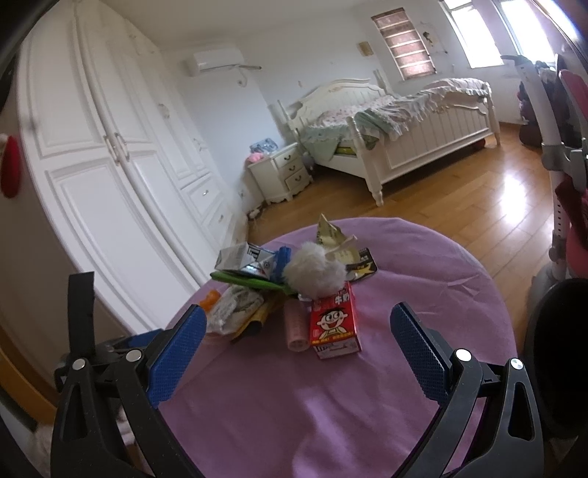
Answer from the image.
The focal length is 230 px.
**Question:** hey which is further back, pixel (x=192, y=79) or pixel (x=481, y=260)
Format: JSON
**Answer:** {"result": "pixel (x=192, y=79)"}

**Question:** hey which is further back, pixel (x=316, y=138) or pixel (x=193, y=120)
Format: JSON
**Answer:** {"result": "pixel (x=316, y=138)"}

**Question:** hey which is further back, pixel (x=316, y=119) or pixel (x=468, y=196)
Format: JSON
**Answer:** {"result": "pixel (x=316, y=119)"}

**Question:** So how far away from us is pixel (x=477, y=203) in this picture, in feet? Format: JSON
**Answer:** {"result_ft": 3.6}

**Question:** Not the pixel distance, the real one: how far is pixel (x=193, y=120) from pixel (x=316, y=138), in feet? Format: JSON
**Answer:** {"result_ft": 4.9}

**Question:** Estimate how far pixel (x=481, y=260) lies from pixel (x=477, y=203) in the physical scene. Measure in feet. Format: JSON
**Answer:** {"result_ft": 1.8}

